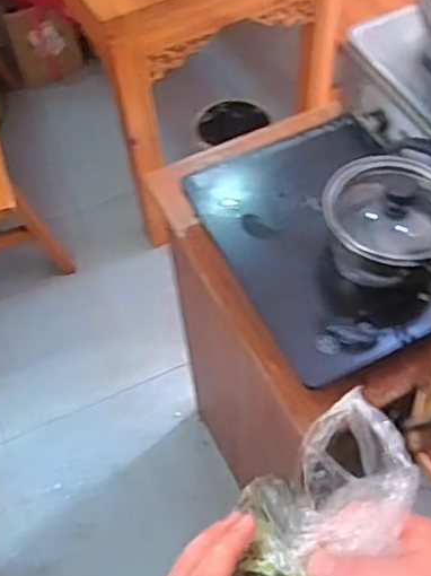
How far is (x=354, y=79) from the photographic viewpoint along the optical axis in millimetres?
943

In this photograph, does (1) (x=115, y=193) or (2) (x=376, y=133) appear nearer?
(2) (x=376, y=133)

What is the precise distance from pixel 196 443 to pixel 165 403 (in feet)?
0.41

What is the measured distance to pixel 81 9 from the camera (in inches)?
52.23

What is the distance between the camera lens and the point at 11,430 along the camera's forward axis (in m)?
1.60

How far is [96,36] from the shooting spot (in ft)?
4.41

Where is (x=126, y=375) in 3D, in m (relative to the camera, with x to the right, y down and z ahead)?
(-0.212, 0.211, 1.652)

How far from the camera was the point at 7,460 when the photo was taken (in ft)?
5.15

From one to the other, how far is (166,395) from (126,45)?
0.78m

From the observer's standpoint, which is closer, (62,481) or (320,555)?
(320,555)

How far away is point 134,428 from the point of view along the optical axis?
1579 mm

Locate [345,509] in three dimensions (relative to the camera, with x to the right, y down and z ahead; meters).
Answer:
(0.078, 0.133, 0.399)

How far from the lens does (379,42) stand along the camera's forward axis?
86.9cm

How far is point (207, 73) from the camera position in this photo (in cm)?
196.0

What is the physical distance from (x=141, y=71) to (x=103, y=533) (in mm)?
969

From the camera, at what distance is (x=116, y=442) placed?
5.157ft

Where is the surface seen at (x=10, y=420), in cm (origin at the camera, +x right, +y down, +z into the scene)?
(-47.2, 30.7, 160.7)

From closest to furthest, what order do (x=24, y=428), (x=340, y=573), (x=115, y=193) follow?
(x=340, y=573)
(x=24, y=428)
(x=115, y=193)

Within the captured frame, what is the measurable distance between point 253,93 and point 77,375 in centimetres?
97.3

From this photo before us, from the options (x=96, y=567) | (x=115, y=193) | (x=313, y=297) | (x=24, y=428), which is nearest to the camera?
(x=313, y=297)

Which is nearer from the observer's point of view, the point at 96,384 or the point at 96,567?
the point at 96,567

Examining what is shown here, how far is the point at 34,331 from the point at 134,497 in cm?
49.0

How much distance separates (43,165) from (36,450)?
34.70 inches
